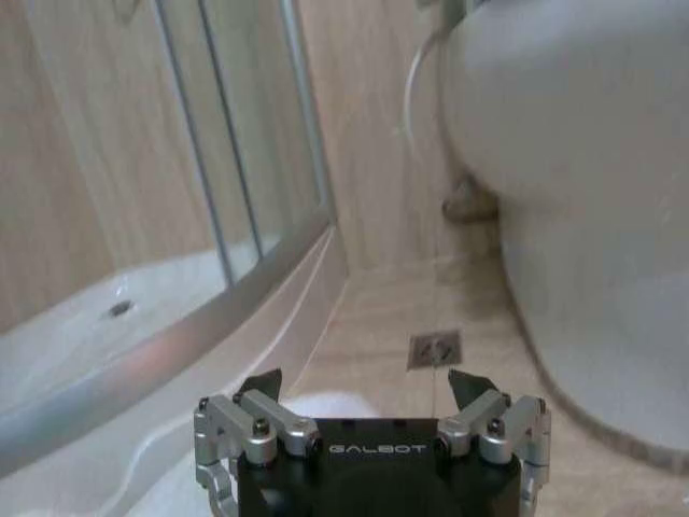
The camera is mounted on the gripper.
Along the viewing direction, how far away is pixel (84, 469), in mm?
That's 450mm.

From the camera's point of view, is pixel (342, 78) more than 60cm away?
yes

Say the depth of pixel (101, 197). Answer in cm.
Depth: 112.2cm.

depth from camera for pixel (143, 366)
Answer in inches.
I'd say 19.5in.

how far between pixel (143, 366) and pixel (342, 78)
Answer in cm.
68.1cm

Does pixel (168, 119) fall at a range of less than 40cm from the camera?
no

